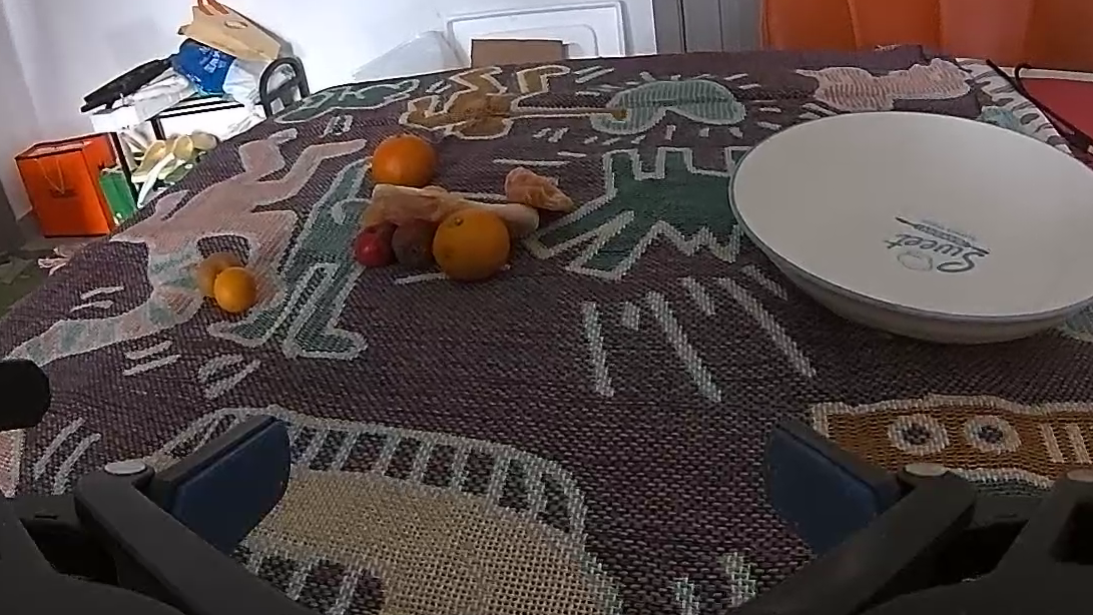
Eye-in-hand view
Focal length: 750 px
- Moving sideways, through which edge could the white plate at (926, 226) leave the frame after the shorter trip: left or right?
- right
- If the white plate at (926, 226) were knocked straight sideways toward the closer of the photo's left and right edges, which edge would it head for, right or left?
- right
